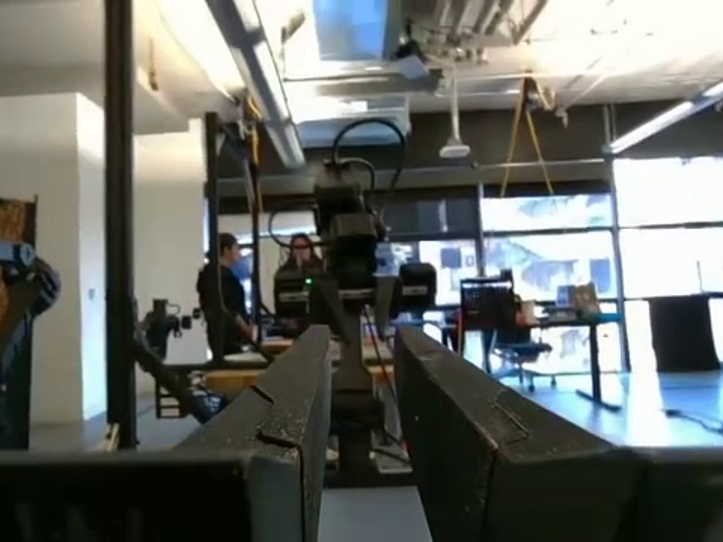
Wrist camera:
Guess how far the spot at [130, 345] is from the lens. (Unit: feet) 2.4
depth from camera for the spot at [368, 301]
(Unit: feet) 1.8
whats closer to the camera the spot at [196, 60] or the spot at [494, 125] spot at [196, 60]
